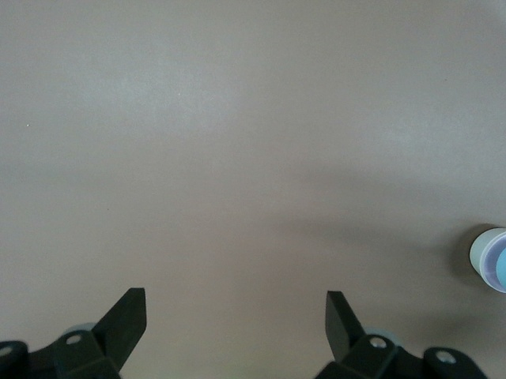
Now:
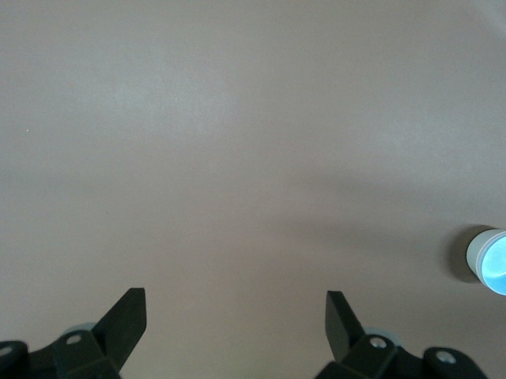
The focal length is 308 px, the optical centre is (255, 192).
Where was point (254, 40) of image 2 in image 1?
[259, 35]
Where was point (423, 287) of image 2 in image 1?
[426, 287]
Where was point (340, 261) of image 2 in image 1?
[343, 260]
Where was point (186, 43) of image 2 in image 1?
[190, 37]
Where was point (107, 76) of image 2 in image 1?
[109, 71]
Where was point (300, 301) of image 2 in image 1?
[302, 299]
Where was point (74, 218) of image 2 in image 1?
[75, 214]
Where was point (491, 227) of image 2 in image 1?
[496, 226]
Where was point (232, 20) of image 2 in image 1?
[236, 14]
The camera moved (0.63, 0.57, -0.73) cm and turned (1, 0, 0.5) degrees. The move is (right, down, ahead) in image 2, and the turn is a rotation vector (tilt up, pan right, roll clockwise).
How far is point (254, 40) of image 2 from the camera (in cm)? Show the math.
Match in image 1: (259, 35)
Lens distortion: small
With the camera's turn undone = (259, 35) rotated by (-1, 0, -0.5) degrees = (258, 42)
Disparity in x = 258 - 254 = 4 px, too small to triangulate
Estimated depth ≈ 54.1 cm
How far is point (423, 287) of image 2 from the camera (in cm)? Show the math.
Match in image 1: (426, 287)
Lens distortion: small
With the camera's turn undone = (426, 287) rotated by (-1, 0, -0.5) degrees = (428, 291)
Disparity in x = 428 - 423 = 5 px, too small to triangulate
Estimated depth ≈ 61.5 cm
